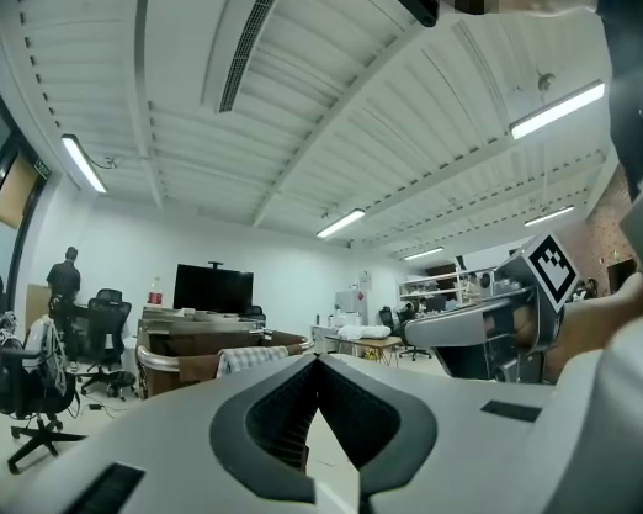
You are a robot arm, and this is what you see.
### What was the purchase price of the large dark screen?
The photo cannot show its price.

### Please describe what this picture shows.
A wide-angle view from a gripper shows a bright room with white walls, a ribbed white ceiling with strip lights, office chairs, a dark screen, a lined basket with a cloth over its edge, and a person standing on the left.

### camera to the cloth near (250, 359) distance pls
No need to be exact.
0.3 meters

### Going by depth from the camera, is the spot at (180, 130) the nearer one relative to the spot at (304, 222)?
Yep

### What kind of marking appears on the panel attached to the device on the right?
A black-and-white square fiducial-style marker.

